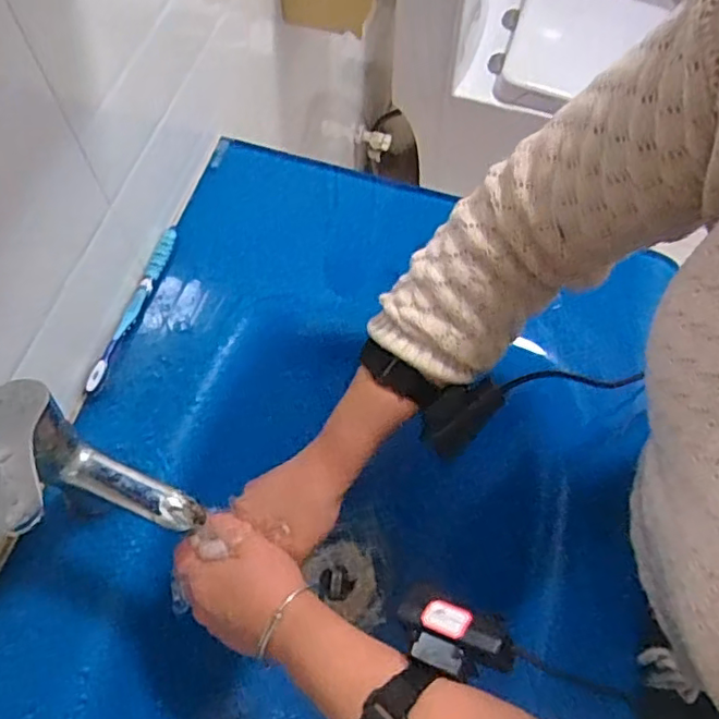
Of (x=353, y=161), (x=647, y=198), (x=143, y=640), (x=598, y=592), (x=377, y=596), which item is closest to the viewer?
(x=647, y=198)

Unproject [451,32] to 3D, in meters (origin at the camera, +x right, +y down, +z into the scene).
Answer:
(0.167, -0.595, 1.163)

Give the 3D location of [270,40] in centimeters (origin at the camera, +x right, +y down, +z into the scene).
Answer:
(-16.9, -60.7, 121.8)

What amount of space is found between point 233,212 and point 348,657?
450 millimetres

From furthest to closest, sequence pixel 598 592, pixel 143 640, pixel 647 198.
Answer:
1. pixel 598 592
2. pixel 143 640
3. pixel 647 198

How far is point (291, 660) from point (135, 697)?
0.18 meters

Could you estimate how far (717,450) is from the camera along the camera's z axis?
0.28 meters

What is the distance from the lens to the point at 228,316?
62.9cm

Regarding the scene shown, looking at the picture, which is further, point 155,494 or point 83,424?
point 83,424

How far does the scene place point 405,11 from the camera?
1105 millimetres

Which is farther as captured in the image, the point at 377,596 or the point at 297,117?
the point at 297,117

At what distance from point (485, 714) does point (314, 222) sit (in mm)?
486

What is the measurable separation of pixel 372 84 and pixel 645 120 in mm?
1191

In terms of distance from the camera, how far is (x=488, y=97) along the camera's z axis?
128.1 cm

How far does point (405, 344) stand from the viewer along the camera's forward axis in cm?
43.5

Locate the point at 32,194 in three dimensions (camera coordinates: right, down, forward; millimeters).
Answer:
(-224, -113, 437)

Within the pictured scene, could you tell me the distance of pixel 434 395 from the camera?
0.45m

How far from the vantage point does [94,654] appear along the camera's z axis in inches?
19.71

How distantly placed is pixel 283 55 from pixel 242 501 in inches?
41.52

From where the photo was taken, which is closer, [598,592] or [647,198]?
[647,198]

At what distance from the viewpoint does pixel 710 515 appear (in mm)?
276

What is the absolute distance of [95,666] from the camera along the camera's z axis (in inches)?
19.61

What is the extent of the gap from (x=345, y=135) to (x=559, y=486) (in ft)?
3.48
